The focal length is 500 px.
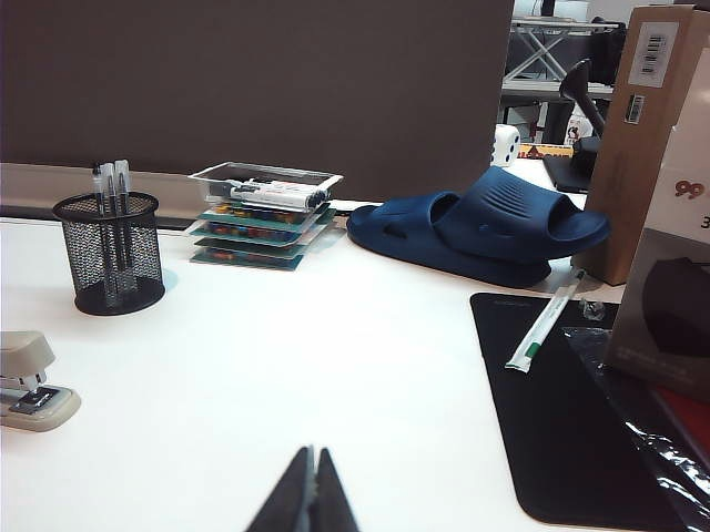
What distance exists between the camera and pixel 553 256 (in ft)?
1.775

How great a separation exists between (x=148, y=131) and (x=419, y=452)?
0.654m

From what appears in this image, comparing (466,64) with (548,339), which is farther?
(466,64)

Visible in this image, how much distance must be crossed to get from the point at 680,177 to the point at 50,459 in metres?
0.454

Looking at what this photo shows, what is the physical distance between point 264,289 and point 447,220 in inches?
8.80

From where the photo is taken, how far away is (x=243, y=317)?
48.9 cm

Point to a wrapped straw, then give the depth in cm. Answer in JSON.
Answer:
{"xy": [544, 327], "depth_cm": 47.3}

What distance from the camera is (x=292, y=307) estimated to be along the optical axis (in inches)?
20.14

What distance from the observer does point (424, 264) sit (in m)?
0.614

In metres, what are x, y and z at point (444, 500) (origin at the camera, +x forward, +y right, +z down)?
(0.301, 0.049, 0.140)

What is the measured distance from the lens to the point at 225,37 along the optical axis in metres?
0.704

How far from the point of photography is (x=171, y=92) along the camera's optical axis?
742mm

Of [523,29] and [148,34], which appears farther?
[523,29]

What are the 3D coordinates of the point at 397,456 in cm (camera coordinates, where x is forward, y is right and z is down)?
(33.3, 2.4, 12.6)

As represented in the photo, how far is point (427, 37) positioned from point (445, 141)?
0.463 feet

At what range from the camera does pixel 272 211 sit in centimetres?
62.2

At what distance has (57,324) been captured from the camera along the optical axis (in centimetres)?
46.4

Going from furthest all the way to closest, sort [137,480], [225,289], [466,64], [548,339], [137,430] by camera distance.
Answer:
[466,64] > [225,289] > [548,339] > [137,430] > [137,480]
